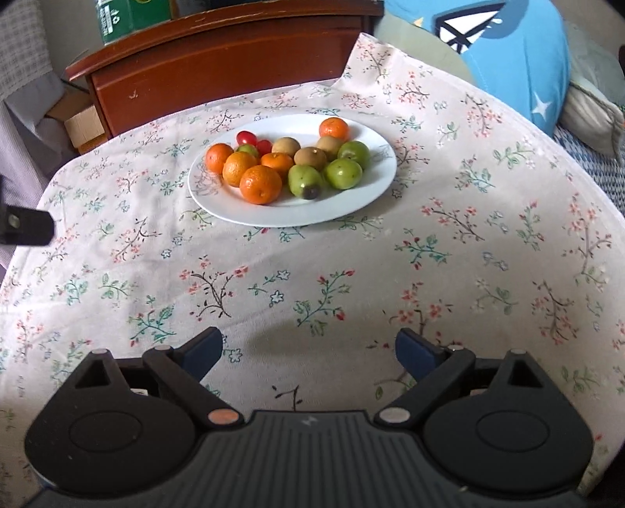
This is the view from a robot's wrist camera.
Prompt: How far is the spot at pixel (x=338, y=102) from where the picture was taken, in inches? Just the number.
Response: 15.1

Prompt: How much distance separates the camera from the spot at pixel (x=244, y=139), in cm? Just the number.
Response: 29.1

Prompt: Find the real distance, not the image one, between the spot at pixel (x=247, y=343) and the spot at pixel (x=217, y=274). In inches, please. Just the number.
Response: 2.4

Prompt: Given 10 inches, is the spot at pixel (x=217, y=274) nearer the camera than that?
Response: yes

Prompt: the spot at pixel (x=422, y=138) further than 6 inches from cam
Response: yes

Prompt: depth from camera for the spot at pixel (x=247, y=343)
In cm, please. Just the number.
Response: 16.8

